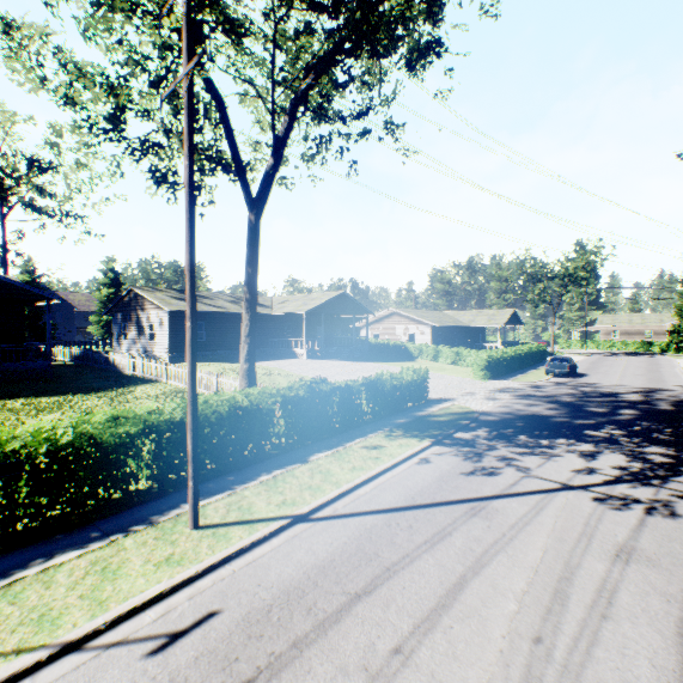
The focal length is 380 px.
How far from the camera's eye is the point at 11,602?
580cm

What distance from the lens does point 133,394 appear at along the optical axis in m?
19.5

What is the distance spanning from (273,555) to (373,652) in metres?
2.70

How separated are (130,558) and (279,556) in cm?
254

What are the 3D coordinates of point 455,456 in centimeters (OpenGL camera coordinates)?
(362, -365, -1208)

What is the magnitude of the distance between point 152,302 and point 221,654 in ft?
102

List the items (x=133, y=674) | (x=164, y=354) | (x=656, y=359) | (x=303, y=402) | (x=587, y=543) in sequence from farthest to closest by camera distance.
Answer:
1. (x=656, y=359)
2. (x=164, y=354)
3. (x=303, y=402)
4. (x=587, y=543)
5. (x=133, y=674)

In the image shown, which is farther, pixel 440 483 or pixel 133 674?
pixel 440 483

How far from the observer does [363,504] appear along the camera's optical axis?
29.3 feet

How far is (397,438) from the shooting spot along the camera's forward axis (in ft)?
45.2

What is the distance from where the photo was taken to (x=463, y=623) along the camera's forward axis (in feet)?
17.2

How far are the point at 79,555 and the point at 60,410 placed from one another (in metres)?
11.5

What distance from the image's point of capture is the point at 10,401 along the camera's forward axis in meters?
16.9

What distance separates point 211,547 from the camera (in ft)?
23.3

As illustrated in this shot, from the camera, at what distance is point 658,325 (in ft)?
223

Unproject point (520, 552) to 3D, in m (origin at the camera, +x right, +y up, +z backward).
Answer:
(3.24, -3.80, -6.85)

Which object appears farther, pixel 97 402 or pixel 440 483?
pixel 97 402

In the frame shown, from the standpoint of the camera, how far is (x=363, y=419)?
16.0 metres

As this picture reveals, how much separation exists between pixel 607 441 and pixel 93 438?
1551cm

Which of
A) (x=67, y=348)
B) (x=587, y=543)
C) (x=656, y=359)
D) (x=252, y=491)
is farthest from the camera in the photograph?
(x=656, y=359)

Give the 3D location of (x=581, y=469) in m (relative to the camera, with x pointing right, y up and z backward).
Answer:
(6.85, -3.65, -10.72)

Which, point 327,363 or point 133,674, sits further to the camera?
point 327,363

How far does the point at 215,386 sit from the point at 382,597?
1524 centimetres
